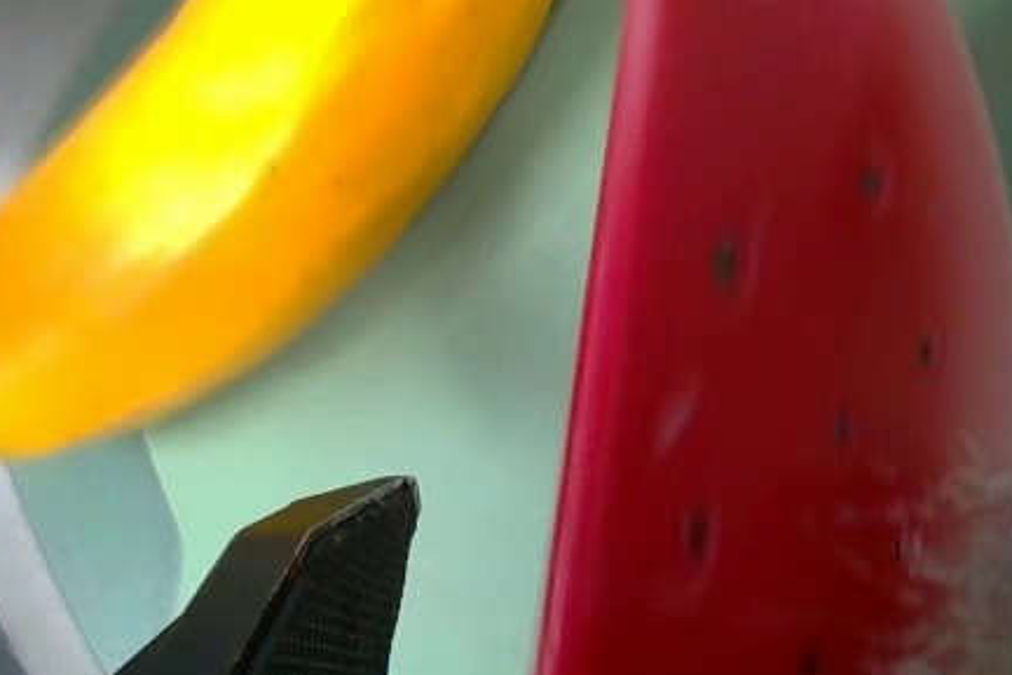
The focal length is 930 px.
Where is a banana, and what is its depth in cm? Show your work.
Location: (343, 52)
Opposite edges: (142, 52), (382, 251)
Span in pixels = sqrt((382 - 142)**2 + (251 - 52)**2) = 312 px
Physical span ~ 3.9 cm
Distance = focal length * physical span / span in pixels = 930 * 3.9 / 312 = 11.6 cm
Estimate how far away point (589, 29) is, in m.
0.130
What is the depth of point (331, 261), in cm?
12.2
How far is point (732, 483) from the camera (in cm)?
6.2
